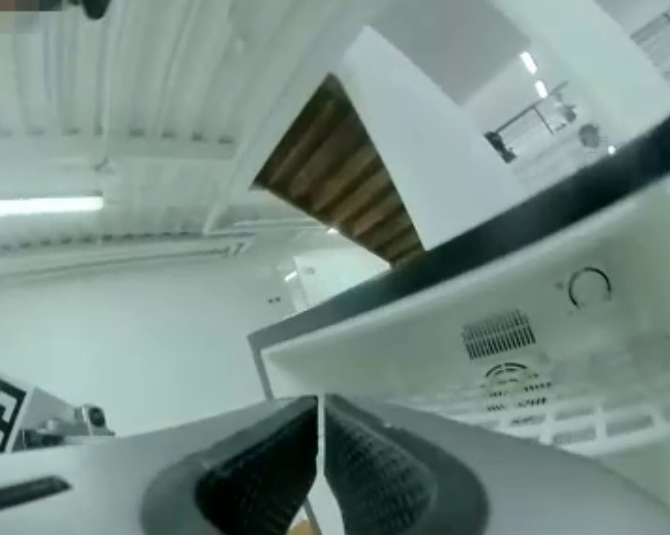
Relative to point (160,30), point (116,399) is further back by 1.14m.
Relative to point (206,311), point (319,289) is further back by 0.99m.
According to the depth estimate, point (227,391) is 3.02m from the camera.
